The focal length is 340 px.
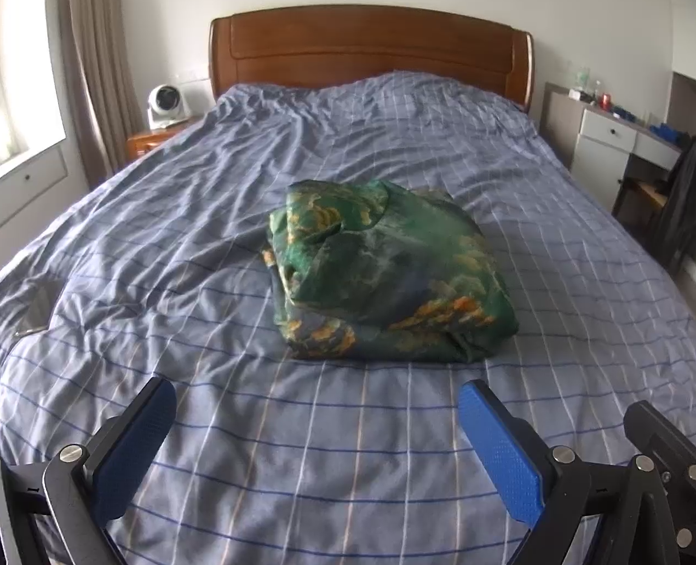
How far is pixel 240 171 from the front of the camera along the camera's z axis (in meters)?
0.74

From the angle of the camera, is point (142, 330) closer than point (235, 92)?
Yes

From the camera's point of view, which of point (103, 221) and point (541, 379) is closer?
point (541, 379)

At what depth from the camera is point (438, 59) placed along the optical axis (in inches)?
55.34

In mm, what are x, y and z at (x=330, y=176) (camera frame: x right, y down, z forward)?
(-36, -235, 723)

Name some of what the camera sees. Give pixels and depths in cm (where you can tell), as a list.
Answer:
- wooden headboard [372,49]: 140.3 cm
- bed [262,470]
- dark jacket [695,196]
- small fan [165,101]: 157.2 cm

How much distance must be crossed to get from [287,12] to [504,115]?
117.1 centimetres

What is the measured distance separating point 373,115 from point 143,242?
1.07m

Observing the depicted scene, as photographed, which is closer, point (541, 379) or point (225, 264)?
point (541, 379)

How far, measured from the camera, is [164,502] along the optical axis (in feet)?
0.62

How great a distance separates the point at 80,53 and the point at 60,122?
45.3cm

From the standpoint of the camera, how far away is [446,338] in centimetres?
32.9

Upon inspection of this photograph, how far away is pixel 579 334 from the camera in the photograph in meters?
0.34

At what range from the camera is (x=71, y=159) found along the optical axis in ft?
4.88

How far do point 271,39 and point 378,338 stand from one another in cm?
173.3

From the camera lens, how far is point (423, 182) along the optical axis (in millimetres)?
727

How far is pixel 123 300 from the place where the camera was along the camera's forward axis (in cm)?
37.0

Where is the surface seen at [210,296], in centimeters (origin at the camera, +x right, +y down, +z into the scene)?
(-16.7, 1.7, 39.0)
